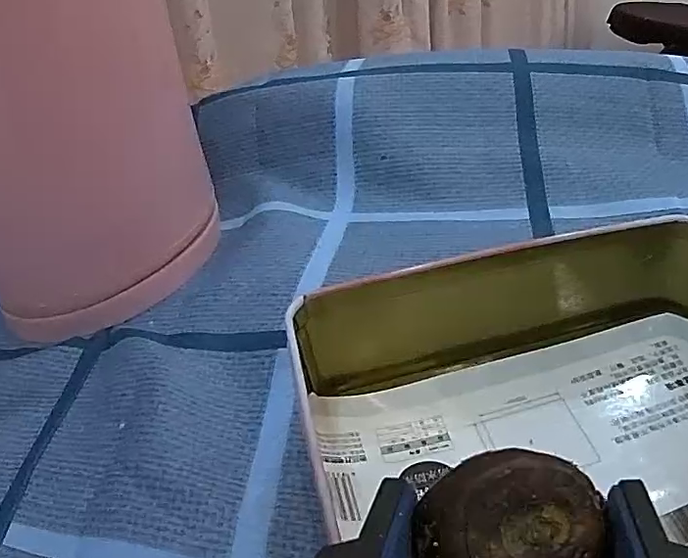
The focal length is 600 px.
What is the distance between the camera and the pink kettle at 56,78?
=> About 0.225 meters.
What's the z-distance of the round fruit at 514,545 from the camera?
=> Around 0.096 meters.
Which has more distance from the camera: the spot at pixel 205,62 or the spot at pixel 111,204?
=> The spot at pixel 205,62 is the more distant one.
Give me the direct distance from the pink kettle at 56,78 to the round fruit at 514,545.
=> That's roughly 0.240 meters.
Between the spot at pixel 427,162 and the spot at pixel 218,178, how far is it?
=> roughly 0.130 meters
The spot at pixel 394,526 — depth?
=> That's 0.100 meters.
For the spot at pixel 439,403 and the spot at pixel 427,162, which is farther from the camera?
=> The spot at pixel 427,162 is more distant.
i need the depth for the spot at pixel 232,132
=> That's 0.367 meters.
